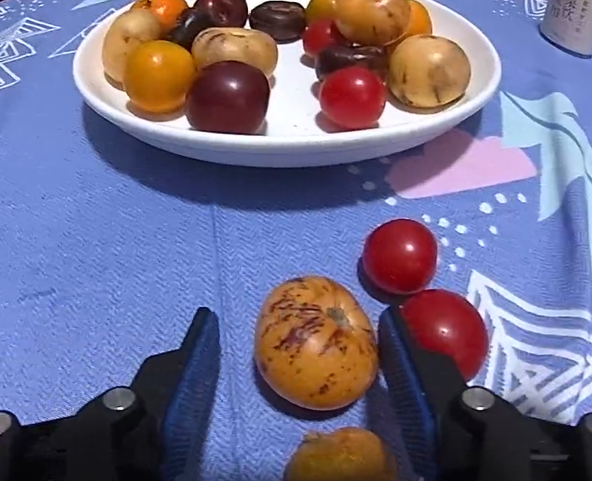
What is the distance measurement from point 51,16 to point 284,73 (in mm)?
305

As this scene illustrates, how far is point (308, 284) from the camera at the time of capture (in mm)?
119

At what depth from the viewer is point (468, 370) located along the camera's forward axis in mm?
115

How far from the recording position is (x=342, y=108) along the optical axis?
7.35 inches

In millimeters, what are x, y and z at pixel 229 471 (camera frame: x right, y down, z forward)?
(-20, 70, 113)

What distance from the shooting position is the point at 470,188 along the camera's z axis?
19.3cm

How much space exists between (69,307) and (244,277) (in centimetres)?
7.1

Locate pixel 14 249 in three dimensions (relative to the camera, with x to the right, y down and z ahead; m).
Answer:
(-0.128, 0.006, 0.161)

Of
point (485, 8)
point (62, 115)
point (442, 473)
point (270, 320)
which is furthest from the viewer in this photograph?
point (485, 8)

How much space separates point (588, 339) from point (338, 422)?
10.3 centimetres

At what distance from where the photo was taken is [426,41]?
0.641 feet

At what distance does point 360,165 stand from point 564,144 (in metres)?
0.121

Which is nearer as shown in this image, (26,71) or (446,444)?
(446,444)

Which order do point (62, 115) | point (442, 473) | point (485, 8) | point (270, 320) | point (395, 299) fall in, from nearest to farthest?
1. point (442, 473)
2. point (270, 320)
3. point (395, 299)
4. point (62, 115)
5. point (485, 8)

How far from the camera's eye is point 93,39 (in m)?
0.223

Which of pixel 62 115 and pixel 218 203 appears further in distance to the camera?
pixel 62 115

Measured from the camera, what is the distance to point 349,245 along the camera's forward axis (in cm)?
17.0

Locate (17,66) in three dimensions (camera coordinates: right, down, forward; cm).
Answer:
(-23.6, -14.2, 27.8)

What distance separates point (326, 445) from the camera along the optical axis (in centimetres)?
10.2

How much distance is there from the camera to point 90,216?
175mm

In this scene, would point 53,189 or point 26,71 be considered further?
point 26,71

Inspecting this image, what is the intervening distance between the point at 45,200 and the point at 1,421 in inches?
5.71

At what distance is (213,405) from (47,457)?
6.8 centimetres
